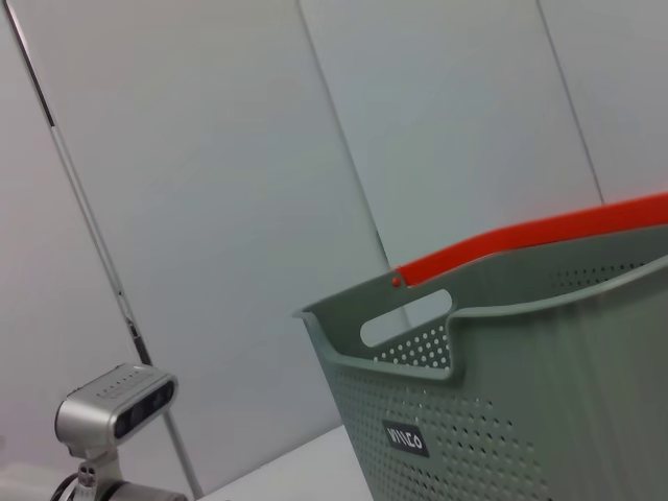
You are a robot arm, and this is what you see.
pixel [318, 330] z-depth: 53 centimeters
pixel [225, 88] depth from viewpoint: 85 centimeters
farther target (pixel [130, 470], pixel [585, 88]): Pixel [130, 470]
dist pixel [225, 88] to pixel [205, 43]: 6 centimeters
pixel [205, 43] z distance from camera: 85 centimeters
